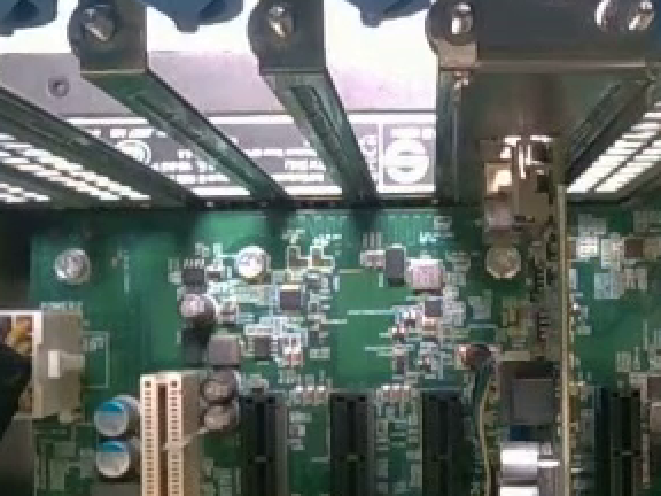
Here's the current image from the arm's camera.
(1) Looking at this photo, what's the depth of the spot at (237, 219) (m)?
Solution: I'd estimate 0.216 metres.
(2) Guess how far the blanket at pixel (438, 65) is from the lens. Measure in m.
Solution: I can't spot any blanket.
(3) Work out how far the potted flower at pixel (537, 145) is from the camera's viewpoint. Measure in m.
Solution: This image doesn't seem to have a potted flower in it.
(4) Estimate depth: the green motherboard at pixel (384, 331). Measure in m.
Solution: I'd estimate 0.210 metres.
